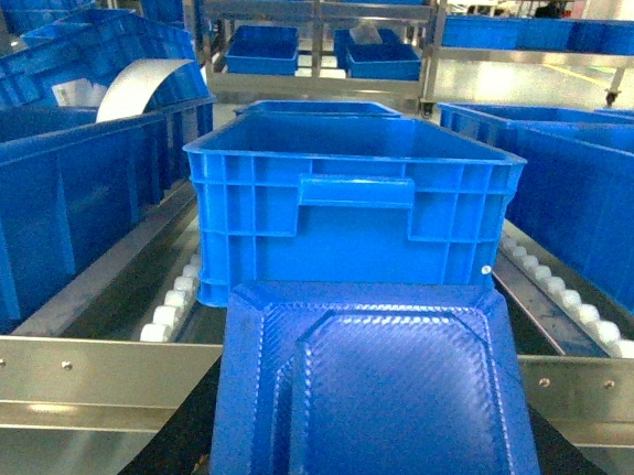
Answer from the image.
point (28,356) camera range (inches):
14.8
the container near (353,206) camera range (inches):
15.8
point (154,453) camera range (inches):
2.5
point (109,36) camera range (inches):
31.0
